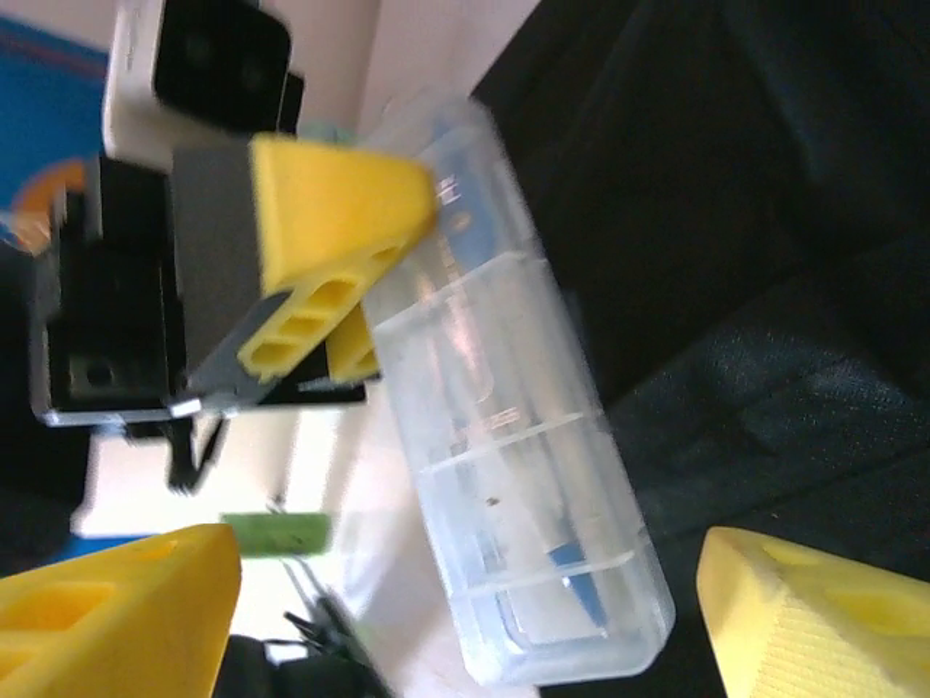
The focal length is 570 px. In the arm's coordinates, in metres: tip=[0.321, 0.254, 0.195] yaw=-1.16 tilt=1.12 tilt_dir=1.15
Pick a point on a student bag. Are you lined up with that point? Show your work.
Student bag: at (756, 218)
Where the gripper would land, going straight down: (555, 548)
Offset right in the image ≈ 0.001 m
Offset up in the image ≈ 0.097 m
Image right, in the arm's axes = (cos(yaw), sin(yaw)) = (cos(-1.16), sin(-1.16)) = (0.399, -0.917)
Image up, in the arm's axes = (-sin(yaw), cos(yaw)) = (0.917, 0.399)
Move = offset right × image right + offset up × image up = 0.001 × (0.399, -0.917) + 0.097 × (0.917, 0.399) = (0.089, 0.038) m
Goal = tip + move = (0.321, 0.254) + (0.089, 0.038) = (0.410, 0.292) m
Length of the move = √(0.089² + 0.038²) = 0.097 m
Lined up (within 0.02 m)? 0.097 ≥ 0.02, so no
